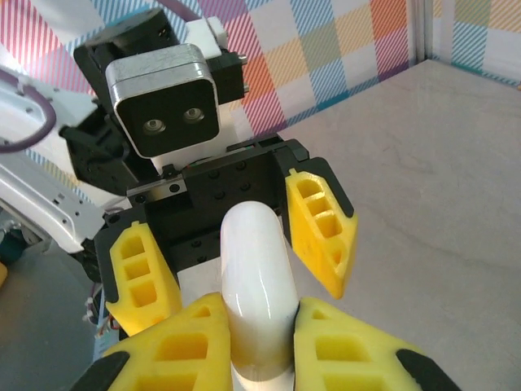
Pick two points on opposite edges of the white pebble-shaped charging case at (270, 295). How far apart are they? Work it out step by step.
Actual size ~ 2.0 cm
Edge pixels: (223, 297), (297, 295)
Apparent size = sqrt((297 - 223)**2 + (297 - 295)**2) = 74 px
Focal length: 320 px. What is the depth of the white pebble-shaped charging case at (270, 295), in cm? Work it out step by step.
Distance from the camera = focal length * actual size / apparent size = 320 * 2.0 / 74 = 8.6 cm
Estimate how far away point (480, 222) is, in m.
0.418
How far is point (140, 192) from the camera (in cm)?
17.6
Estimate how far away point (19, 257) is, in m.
0.764
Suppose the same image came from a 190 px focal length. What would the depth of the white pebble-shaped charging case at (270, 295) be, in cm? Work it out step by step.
Distance from the camera = focal length * actual size / apparent size = 190 * 2.0 / 74 = 5.1 cm
